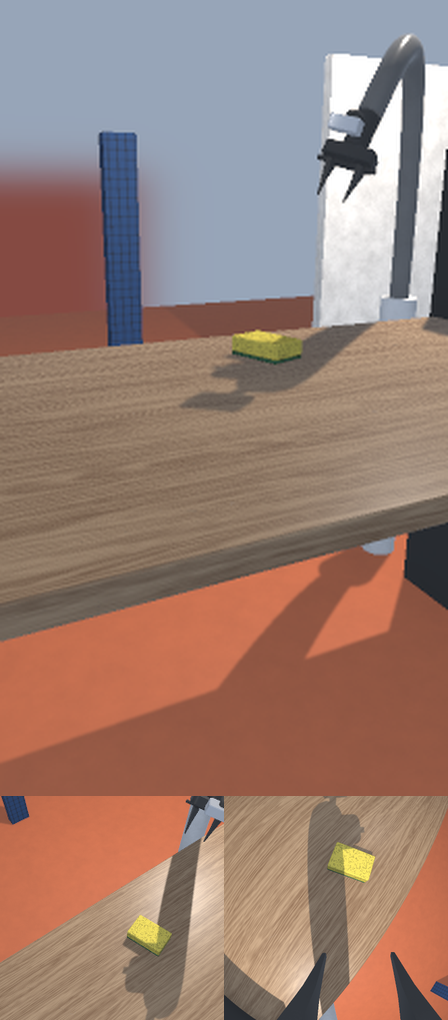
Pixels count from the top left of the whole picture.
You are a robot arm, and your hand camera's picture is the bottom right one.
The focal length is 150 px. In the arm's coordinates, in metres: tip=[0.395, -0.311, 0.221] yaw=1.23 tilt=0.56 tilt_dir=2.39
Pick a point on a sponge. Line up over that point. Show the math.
Sponge: at (351, 862)
Going straight down, the gripper lands at: (331, 925)
Offset right in the image ≈ 0.044 m
Offset up in the image ≈ 0.149 m
Image right, in the arm's axes = (cos(yaw), sin(yaw)) = (cos(1.23), sin(1.23)) = (0.334, 0.942)
Image up, in the arm's axes = (-sin(yaw), cos(yaw)) = (-0.942, 0.334)
Move = offset right × image right + offset up × image up = 0.044 × (0.334, 0.942) + 0.149 × (-0.942, 0.334) = (-0.126, 0.091) m
Target = tip + move = (0.395, -0.311) + (-0.126, 0.091) = (0.269, -0.220) m
Distance to move = √((-0.126)² + 0.091²) = 0.155 m
Lined up before the move (within 0.02 m)? 0.155 ≥ 0.02, so no
